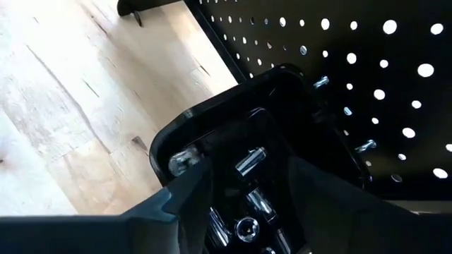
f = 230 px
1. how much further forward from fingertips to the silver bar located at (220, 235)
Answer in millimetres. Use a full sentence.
In the gripper's forward direction, the gap from the tips to the silver bar located at (220, 235) measures 15 millimetres.
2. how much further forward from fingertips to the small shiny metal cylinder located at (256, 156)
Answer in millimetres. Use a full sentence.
In the gripper's forward direction, the gap from the tips to the small shiny metal cylinder located at (256, 156) measures 57 millimetres.
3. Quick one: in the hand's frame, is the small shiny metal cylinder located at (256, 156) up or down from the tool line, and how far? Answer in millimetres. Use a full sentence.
The up/down move of the end effector in its own frame that lines it up with the small shiny metal cylinder located at (256, 156) is 24 millimetres down.
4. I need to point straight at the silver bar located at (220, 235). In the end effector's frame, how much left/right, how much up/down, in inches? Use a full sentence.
The alignment correction needed for the silver bar located at (220, 235) in the gripper frame is 0.7 inches to the left and 2.3 inches down.
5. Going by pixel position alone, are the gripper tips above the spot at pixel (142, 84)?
No.
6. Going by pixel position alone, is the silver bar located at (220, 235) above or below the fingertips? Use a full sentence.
The silver bar located at (220, 235) appears below the fingertips in the picture.
